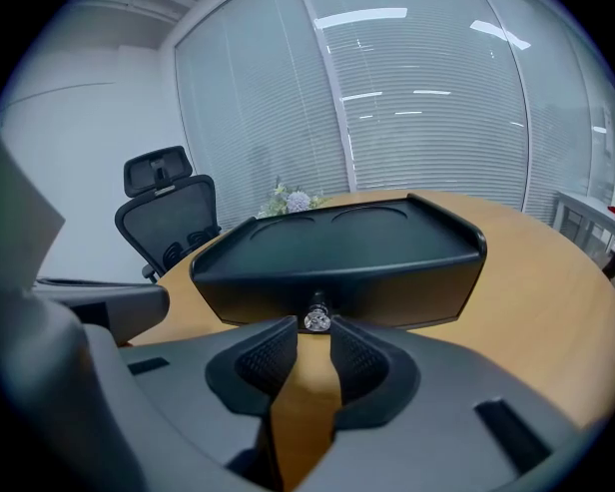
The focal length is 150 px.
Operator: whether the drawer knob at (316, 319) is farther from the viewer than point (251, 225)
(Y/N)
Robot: N
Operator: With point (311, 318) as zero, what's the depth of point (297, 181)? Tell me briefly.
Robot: 0.662 m behind.
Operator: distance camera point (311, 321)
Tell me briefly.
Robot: 0.104 m or so.
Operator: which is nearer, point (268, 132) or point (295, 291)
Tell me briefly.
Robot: Pretty sure it's point (295, 291).
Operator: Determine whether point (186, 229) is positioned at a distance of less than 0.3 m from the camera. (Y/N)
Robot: N
